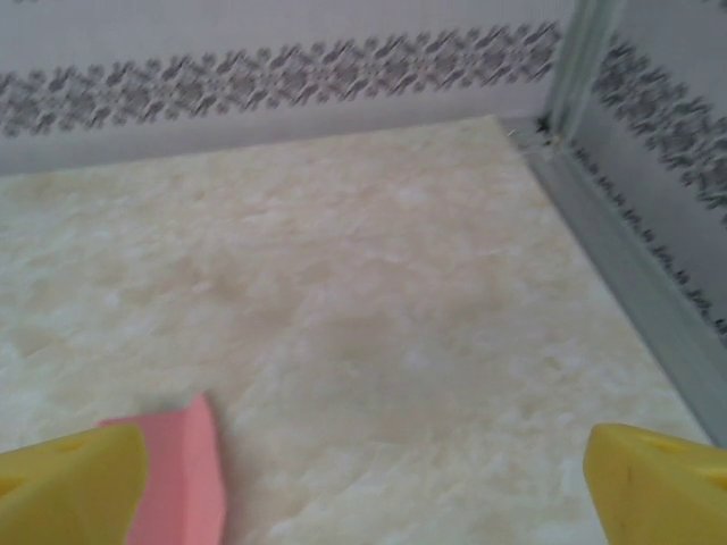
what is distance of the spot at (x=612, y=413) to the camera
324 mm
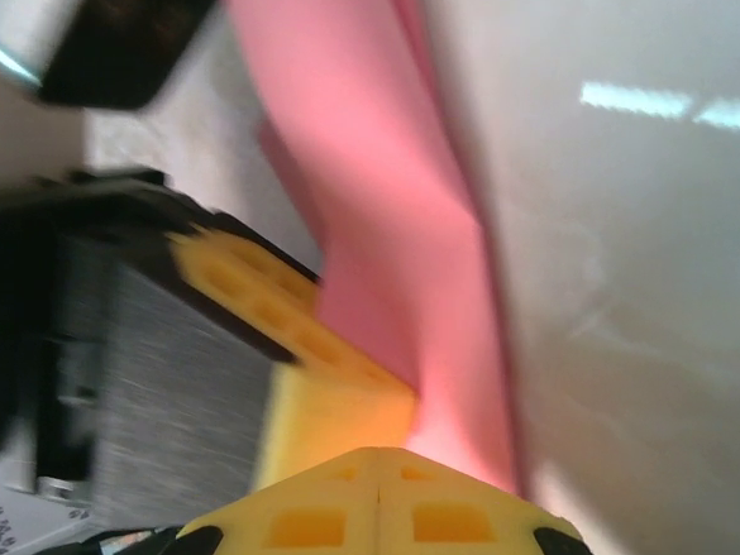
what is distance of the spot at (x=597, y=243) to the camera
71 mm
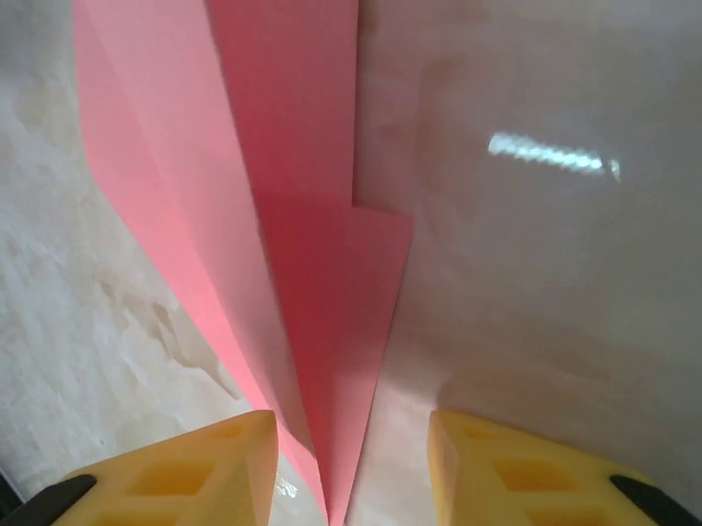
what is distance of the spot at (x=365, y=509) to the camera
112 mm
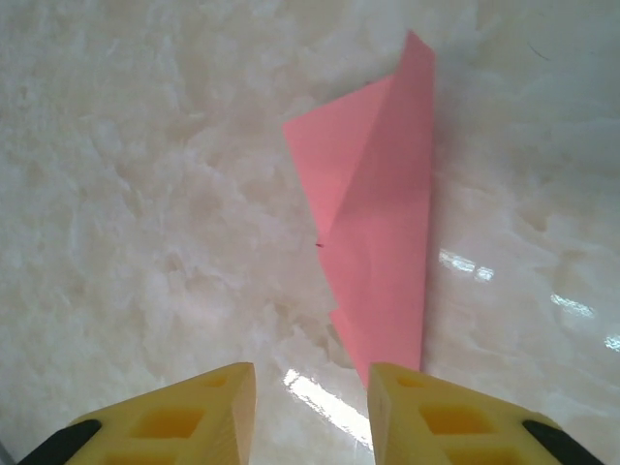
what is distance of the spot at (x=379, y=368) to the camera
84 mm
